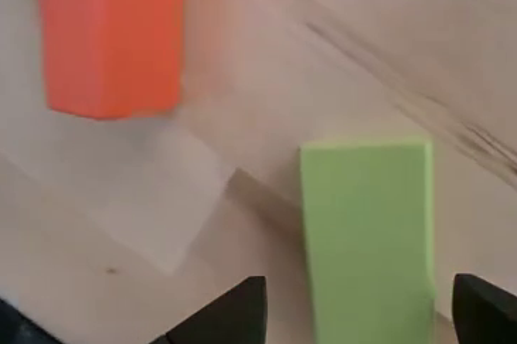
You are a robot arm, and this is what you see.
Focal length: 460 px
<question>If the lime green bar slid sideways at a constant speed, which way, left or right, would get it out of the photo sooner?</question>
<answer>right</answer>
<question>If this photo were rotated 180 degrees, which side would the lime green bar be on, right or left?</question>
<answer>left</answer>
